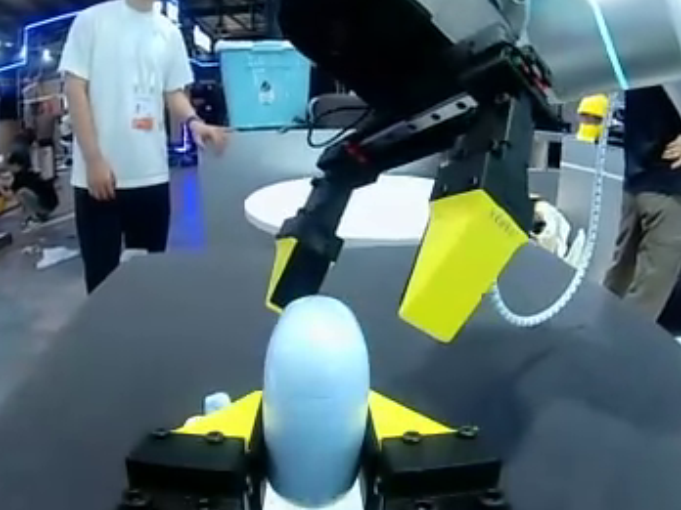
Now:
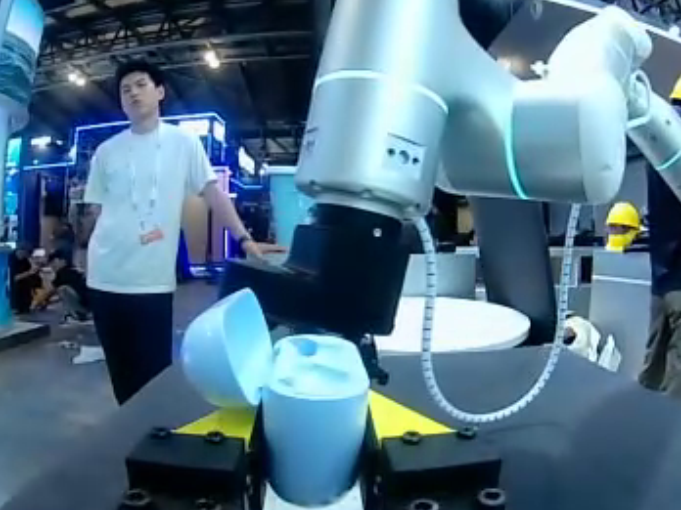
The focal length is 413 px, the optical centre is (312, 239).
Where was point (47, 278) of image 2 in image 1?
[4, 184]
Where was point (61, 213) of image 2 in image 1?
[16, 116]
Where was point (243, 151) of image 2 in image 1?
[199, 29]
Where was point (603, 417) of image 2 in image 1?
[584, 338]
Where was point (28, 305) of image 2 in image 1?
out of view
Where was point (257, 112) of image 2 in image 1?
out of view
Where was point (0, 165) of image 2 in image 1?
out of view
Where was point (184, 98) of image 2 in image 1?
out of view
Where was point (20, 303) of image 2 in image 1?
out of view
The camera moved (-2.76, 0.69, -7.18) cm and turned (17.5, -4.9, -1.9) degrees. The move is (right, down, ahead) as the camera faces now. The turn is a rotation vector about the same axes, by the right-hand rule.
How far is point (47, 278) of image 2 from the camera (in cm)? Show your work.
Match in image 1: (4, 184)
Lens distortion: too large to triangulate
Estimated depth ≈ 363.2 cm
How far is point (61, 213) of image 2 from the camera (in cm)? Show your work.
Match in image 1: (16, 116)
Lens distortion: too large to triangulate
Estimated depth ≈ 513.4 cm
